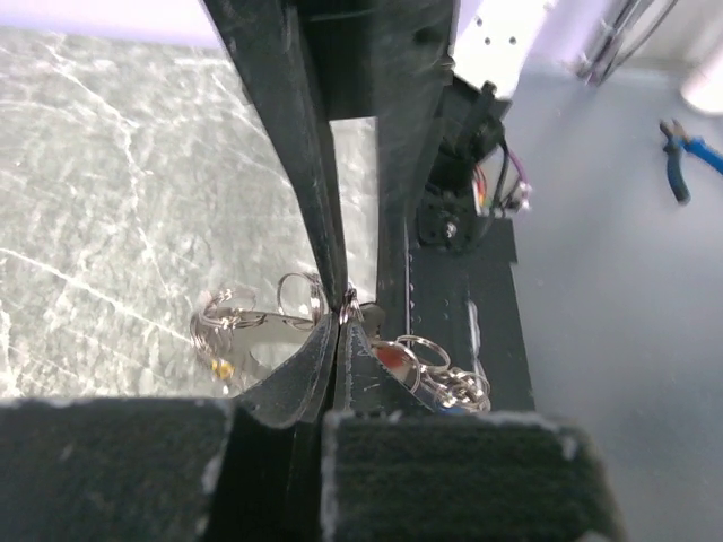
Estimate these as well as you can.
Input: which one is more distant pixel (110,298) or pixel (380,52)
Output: Pixel (110,298)
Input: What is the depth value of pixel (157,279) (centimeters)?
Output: 45.4cm
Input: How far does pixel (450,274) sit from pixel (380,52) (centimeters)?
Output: 38.7cm
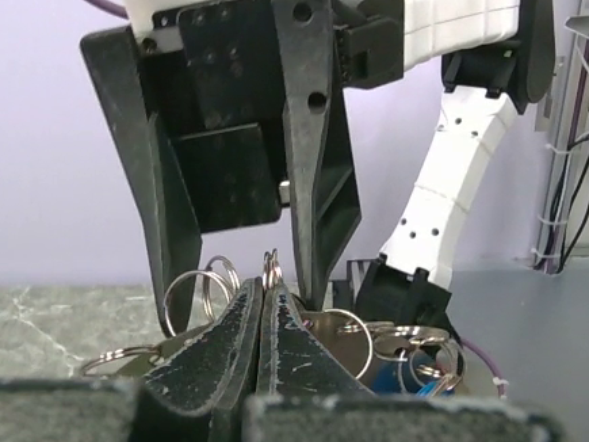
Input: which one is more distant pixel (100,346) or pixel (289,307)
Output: Pixel (100,346)
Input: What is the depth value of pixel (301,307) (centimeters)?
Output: 17.8cm
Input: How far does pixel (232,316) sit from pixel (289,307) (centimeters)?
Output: 1.5cm
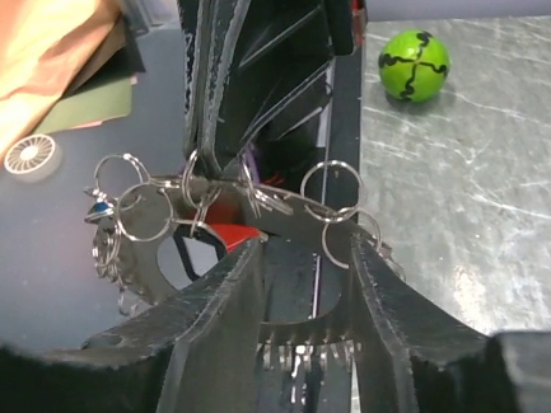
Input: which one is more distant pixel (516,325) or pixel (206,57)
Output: Pixel (516,325)
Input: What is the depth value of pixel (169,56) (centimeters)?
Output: 71.5cm
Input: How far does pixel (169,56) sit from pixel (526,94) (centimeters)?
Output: 47.9cm
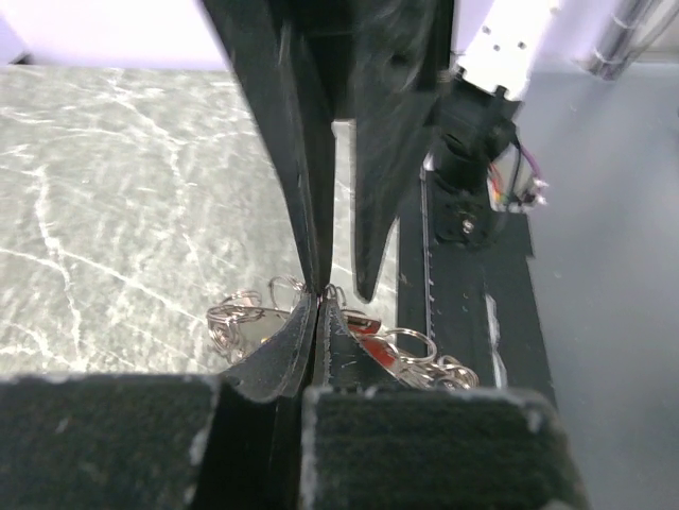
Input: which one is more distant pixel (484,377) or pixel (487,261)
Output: Pixel (487,261)
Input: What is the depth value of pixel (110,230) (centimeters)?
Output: 52.4cm
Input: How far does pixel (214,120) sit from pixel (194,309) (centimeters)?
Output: 31.9cm
